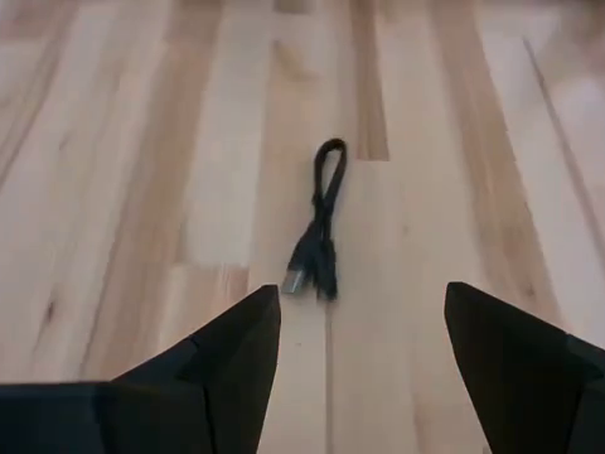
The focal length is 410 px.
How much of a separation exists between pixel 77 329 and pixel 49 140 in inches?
5.41

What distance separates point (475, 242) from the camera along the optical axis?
0.243m

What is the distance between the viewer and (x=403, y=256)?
0.238 metres

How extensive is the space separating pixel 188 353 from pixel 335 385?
0.498ft

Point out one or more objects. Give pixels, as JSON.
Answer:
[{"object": "black cable", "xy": [322, 233]}]

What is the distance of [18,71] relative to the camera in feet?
1.025

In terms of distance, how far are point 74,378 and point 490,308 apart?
204 millimetres

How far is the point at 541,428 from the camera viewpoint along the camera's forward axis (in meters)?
0.064

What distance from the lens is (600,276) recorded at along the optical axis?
0.232m

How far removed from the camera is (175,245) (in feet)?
0.795

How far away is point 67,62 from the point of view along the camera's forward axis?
1.043ft

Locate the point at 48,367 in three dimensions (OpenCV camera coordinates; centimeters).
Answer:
(-12.7, 7.0, 20.8)

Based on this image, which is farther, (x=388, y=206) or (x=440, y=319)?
(x=388, y=206)

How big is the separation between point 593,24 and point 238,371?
440 mm

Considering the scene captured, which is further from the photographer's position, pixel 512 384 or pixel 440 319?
pixel 440 319

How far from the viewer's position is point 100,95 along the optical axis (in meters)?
0.301

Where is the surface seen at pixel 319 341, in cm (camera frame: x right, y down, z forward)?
(0.9, 6.0, 21.4)

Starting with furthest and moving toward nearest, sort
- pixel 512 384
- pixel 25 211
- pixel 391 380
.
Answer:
pixel 25 211 > pixel 391 380 > pixel 512 384
